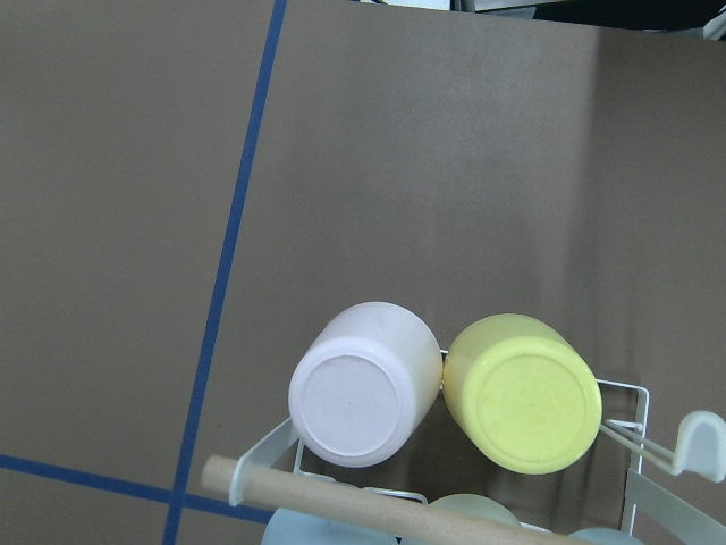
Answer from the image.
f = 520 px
What's the straight distance from the spot at x=50, y=192 over to the spot at x=488, y=186 in centimeters? Tell me briefly.
=> Best guess: 34.6cm.
Determine the distance from the spot at x=144, y=41 to the spot at x=607, y=166. I need it in centimeters. Tell me briefly.
=> 38.0cm
What is the distance between the camera and the spot at x=607, y=166 in centimeters? Answer in a sentence.
=> It's 38.8cm away.
